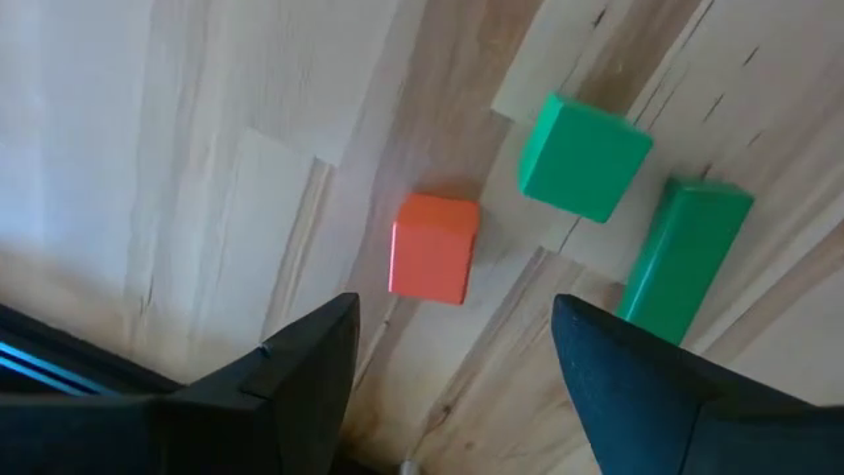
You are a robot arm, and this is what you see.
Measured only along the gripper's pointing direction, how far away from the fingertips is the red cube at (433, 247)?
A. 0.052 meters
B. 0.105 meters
A.
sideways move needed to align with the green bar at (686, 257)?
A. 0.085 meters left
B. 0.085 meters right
B.
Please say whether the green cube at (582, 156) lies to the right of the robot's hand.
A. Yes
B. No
A.
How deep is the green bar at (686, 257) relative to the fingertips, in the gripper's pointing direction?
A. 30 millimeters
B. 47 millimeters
B.
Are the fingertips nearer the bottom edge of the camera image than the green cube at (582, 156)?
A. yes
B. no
A.
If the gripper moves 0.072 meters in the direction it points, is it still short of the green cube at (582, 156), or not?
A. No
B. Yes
A.
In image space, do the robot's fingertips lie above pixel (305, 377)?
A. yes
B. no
A.
